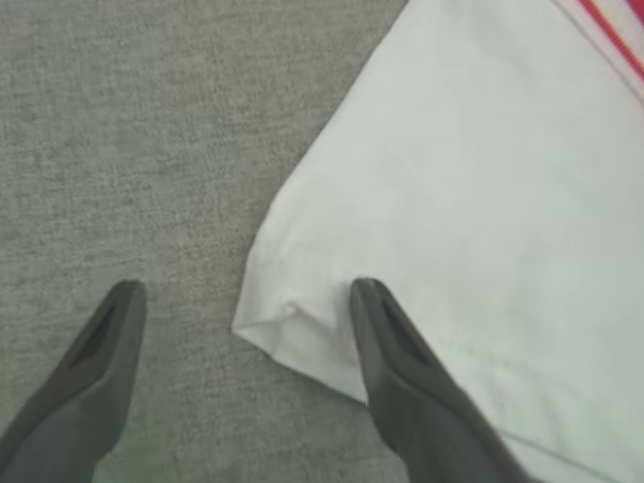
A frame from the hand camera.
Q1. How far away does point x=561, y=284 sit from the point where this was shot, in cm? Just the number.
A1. 12.7

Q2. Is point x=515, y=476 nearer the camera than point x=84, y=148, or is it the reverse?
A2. point x=515, y=476

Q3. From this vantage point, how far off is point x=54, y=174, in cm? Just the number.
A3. 11.0

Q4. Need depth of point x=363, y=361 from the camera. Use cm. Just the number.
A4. 9.6

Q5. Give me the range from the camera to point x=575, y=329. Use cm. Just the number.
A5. 12.4

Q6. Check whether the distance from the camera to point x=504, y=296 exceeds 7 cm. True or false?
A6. true

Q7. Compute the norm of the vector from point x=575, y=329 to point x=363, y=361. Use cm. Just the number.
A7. 5.5

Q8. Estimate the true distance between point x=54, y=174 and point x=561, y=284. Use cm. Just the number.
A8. 11.7

